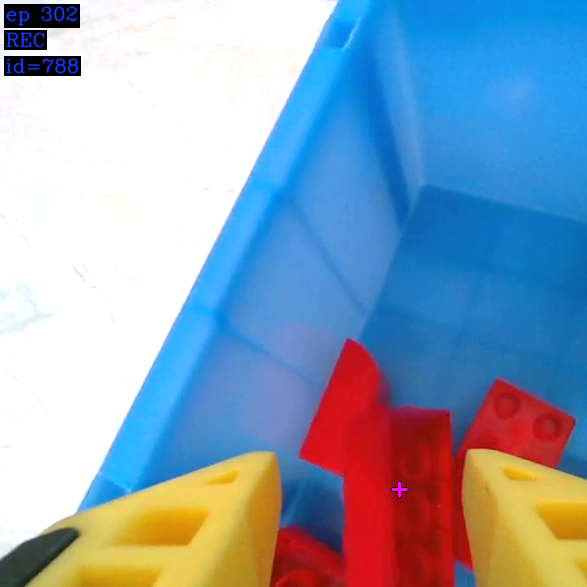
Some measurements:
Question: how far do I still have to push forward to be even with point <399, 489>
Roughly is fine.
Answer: 4 cm

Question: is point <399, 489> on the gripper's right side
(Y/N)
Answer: Y

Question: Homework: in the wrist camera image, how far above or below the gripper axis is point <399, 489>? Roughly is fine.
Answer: 5 cm down

